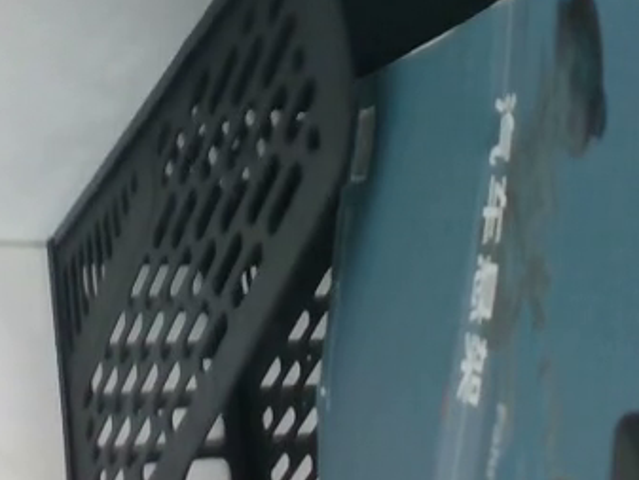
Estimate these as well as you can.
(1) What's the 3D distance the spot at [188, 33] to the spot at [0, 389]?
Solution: I get 22.5 cm.
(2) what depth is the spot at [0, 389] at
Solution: Depth: 53.7 cm.
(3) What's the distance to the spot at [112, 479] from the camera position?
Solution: It's about 46.3 cm away.
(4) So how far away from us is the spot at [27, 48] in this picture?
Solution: Approximately 39.7 cm.
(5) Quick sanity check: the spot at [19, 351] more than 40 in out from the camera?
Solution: no
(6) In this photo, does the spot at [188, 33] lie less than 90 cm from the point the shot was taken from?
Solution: yes
